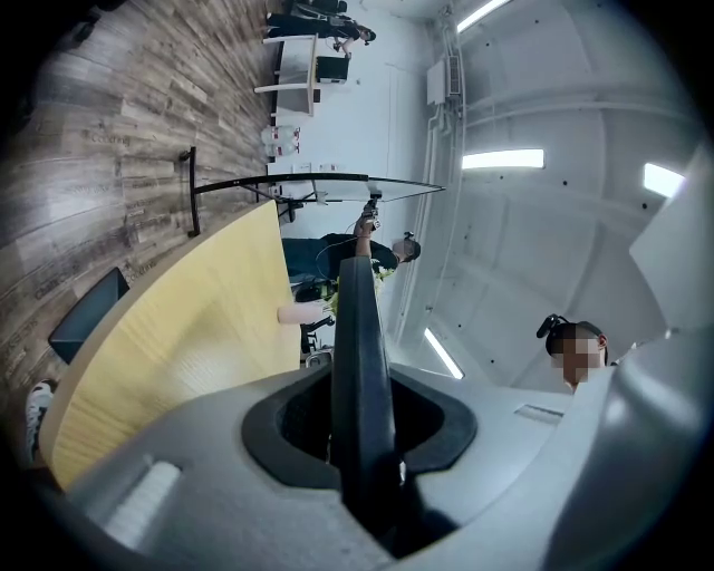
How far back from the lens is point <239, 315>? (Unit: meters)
0.24

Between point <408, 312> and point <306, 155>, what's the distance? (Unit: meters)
4.14

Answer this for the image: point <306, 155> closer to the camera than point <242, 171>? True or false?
False

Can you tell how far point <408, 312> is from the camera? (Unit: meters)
4.21

